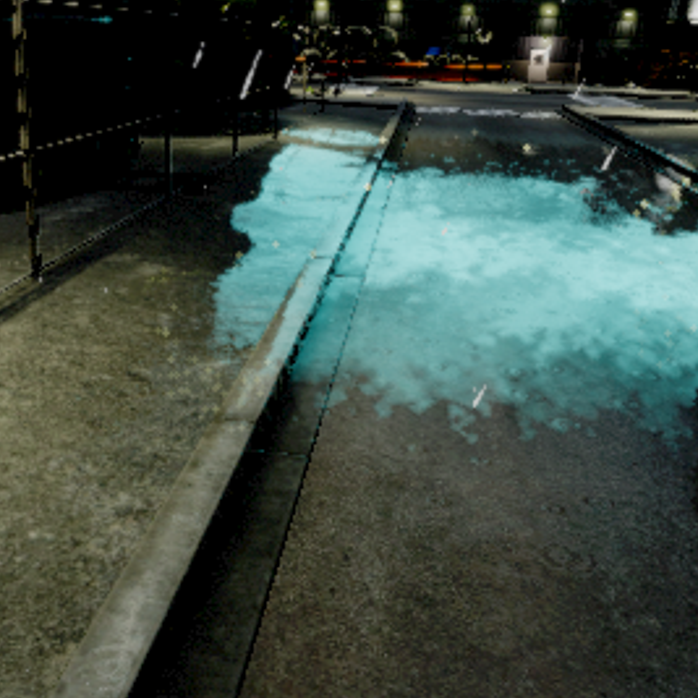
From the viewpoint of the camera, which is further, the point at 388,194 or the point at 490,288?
the point at 388,194

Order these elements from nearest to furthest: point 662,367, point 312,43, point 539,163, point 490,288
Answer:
point 662,367 < point 490,288 < point 539,163 < point 312,43

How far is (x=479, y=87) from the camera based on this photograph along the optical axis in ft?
196

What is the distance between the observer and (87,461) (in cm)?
621

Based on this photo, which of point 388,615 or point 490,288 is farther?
point 490,288

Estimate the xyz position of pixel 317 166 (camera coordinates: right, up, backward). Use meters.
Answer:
(-0.88, 4.61, -21.08)

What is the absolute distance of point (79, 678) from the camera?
3.54 metres

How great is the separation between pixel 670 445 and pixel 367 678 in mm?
3802

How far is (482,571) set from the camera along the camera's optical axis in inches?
199

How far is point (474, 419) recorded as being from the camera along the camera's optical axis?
711 cm

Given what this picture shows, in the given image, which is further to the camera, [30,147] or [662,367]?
[30,147]

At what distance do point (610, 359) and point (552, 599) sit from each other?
433 cm

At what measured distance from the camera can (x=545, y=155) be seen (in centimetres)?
2463

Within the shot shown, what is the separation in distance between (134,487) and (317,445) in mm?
1419

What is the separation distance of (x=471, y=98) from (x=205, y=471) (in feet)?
153

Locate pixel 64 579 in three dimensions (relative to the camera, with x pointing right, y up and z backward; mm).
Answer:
(-1738, -1390, -4912)

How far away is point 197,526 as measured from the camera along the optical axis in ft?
15.5

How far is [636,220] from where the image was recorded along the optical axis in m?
15.9

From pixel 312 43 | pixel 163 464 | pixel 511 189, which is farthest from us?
pixel 312 43

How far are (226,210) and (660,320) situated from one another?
772 cm

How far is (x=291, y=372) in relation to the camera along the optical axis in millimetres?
7609

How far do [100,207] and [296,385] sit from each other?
26.0ft

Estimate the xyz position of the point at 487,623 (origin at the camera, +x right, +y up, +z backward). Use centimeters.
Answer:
(73, -149, -461)
